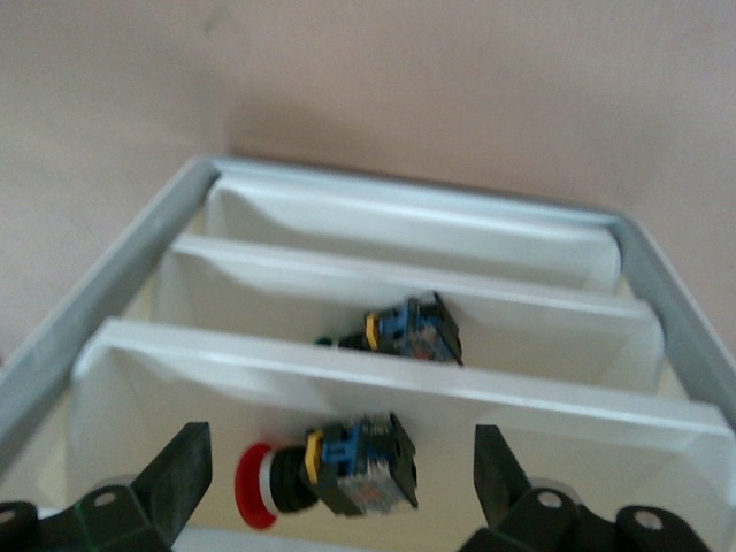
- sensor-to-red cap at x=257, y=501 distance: 199 mm
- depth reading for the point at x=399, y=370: 177 mm
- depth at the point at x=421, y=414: 188 mm
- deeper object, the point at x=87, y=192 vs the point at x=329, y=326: the point at x=87, y=192
